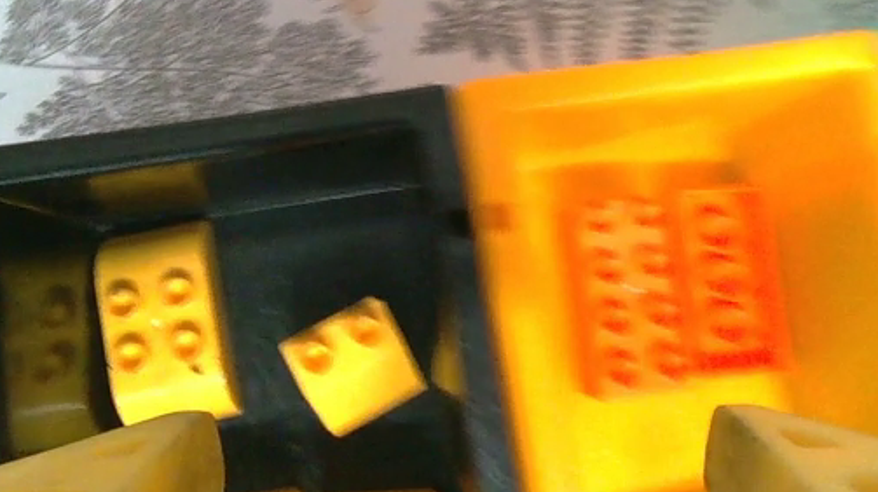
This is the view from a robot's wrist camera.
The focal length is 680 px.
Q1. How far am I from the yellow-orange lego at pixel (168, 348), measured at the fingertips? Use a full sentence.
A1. From the fingertips, the distance to the yellow-orange lego at pixel (168, 348) comes to 138 mm.

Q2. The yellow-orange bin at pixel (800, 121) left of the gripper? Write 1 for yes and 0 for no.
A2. 0

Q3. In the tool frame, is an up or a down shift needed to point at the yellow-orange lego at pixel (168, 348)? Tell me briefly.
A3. You'd move down.

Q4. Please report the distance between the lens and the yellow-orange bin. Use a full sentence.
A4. The camera is separated from the yellow-orange bin by 207 mm.

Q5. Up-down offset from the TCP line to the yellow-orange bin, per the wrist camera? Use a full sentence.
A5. From the hand camera's perspective, the yellow-orange bin is offset from the gripper centerline by 1 mm up.

